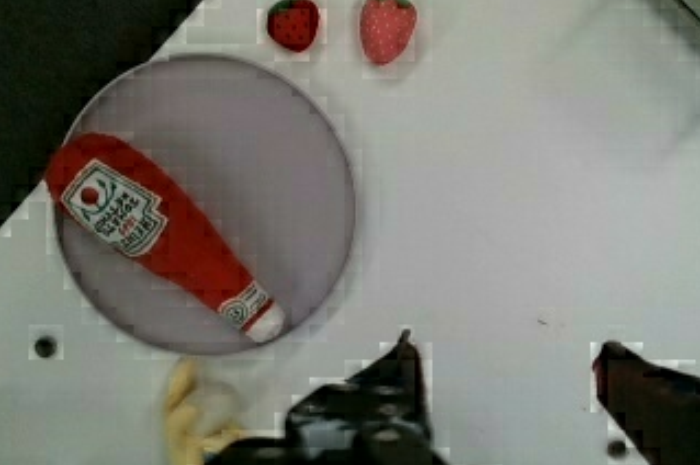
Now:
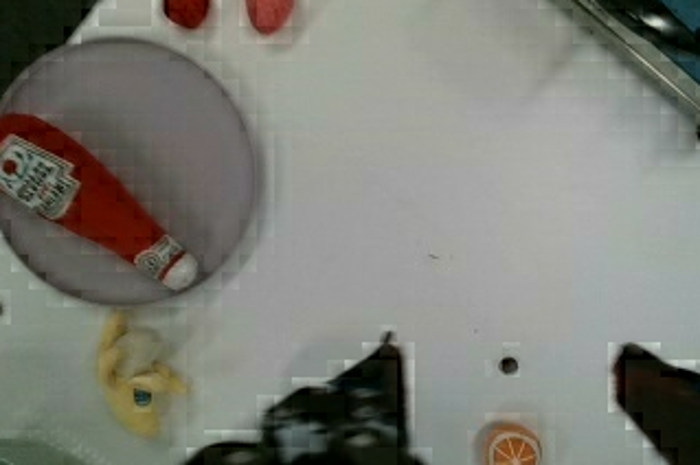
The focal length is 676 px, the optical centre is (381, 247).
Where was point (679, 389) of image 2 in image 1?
on the gripper
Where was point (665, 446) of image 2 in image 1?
on the gripper
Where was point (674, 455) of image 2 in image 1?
on the gripper
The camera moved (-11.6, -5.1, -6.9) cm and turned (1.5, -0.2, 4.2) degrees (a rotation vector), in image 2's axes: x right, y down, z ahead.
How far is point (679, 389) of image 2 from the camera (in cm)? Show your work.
Match in image 1: it moves with the camera, so can't triangulate
Depth ≈ 14.1 cm
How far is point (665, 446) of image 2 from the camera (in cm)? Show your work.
Match in image 1: it moves with the camera, so can't triangulate
Depth ≈ 14.4 cm
